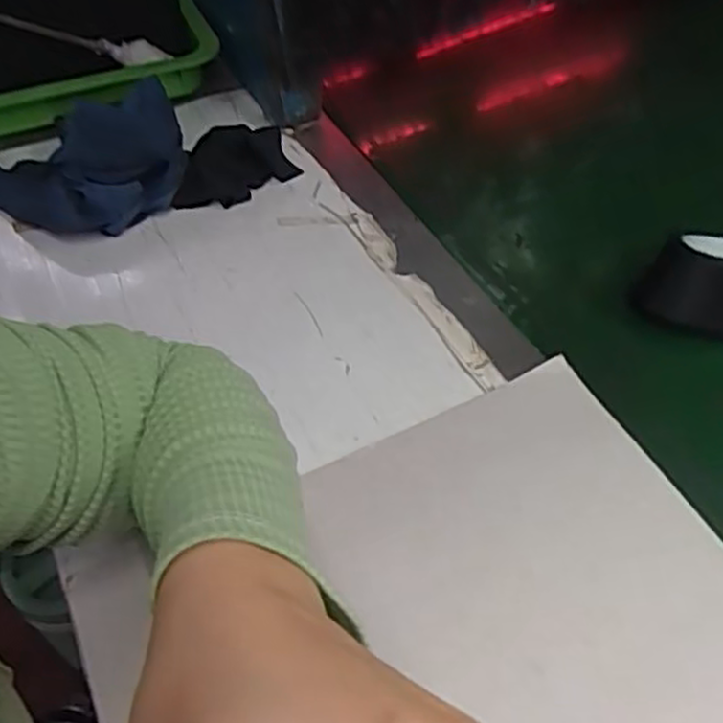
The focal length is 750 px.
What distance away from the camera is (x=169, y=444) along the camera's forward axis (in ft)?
0.937

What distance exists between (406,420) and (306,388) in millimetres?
65

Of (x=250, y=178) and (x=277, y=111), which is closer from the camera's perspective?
(x=250, y=178)

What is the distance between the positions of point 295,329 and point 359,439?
0.320ft

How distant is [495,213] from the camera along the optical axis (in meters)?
0.873

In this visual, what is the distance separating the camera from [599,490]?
394mm

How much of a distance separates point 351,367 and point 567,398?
13.1 centimetres

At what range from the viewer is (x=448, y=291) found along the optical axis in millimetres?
510

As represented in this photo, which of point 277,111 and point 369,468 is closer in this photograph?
point 369,468

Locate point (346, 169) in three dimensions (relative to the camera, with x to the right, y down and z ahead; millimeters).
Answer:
(-13, -159, 620)

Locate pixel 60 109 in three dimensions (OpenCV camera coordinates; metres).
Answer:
(-0.245, -0.205, 0.608)

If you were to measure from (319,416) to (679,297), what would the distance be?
0.820ft

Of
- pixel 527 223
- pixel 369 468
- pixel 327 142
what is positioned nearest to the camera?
pixel 369 468

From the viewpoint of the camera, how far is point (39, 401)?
0.277 metres

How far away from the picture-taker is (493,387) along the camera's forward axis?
45.9 cm

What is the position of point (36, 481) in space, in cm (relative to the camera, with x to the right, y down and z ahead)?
(-12.0, 4.4, 27.7)

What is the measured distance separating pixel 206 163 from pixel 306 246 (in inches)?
4.47

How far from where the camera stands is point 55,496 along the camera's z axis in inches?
11.32

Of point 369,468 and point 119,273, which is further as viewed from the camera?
point 119,273

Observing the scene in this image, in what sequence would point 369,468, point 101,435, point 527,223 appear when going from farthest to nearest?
point 527,223 > point 369,468 > point 101,435

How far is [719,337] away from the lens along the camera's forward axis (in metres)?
0.496

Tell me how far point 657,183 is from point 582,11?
19.6 centimetres

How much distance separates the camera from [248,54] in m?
0.644
